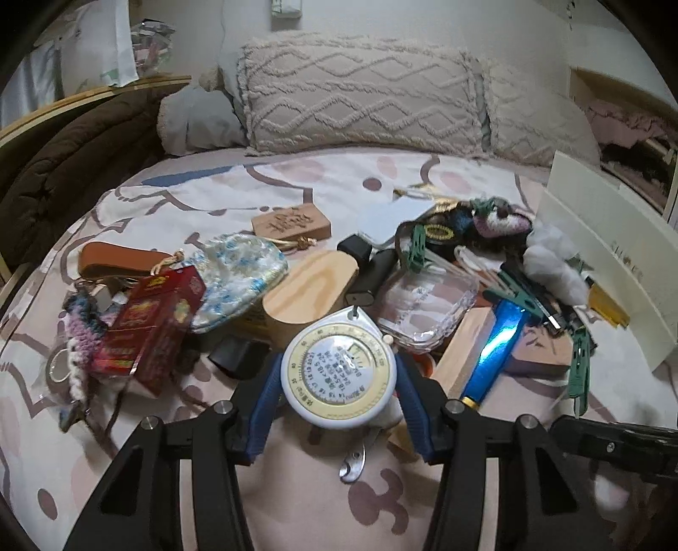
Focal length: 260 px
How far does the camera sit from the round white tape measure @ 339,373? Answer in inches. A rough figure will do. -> Maybe 4 in.
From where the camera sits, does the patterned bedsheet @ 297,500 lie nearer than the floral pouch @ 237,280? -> Yes.
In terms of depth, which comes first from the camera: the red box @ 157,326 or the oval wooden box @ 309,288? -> The red box.
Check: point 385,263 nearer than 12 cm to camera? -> No.
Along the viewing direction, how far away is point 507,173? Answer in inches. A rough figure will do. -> About 13 in from the camera.
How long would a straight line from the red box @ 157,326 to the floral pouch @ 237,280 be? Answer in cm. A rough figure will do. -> Around 6 cm.
